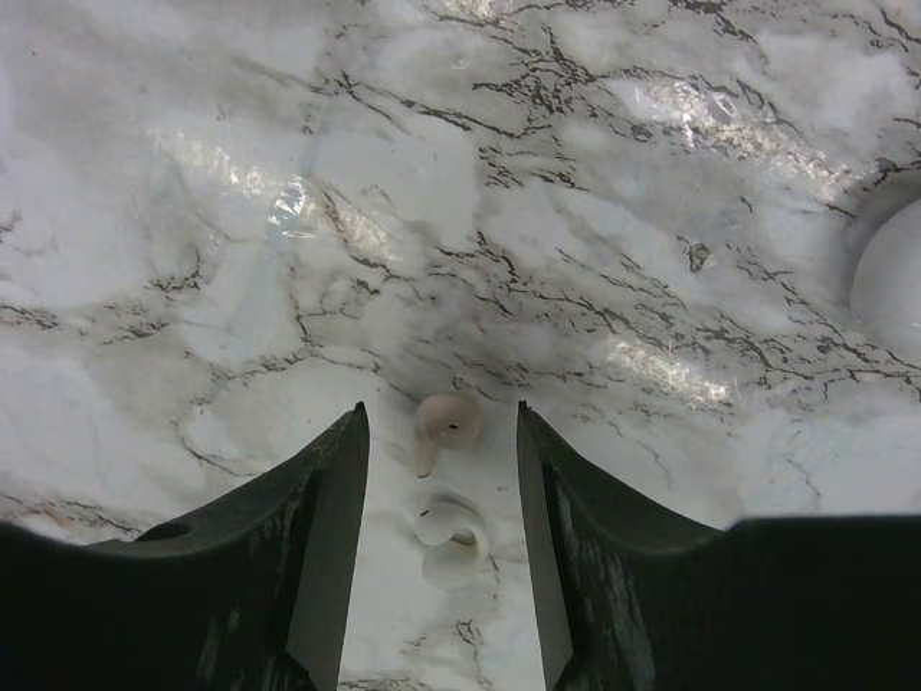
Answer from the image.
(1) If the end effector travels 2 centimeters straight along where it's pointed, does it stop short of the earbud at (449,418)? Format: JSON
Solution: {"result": false}
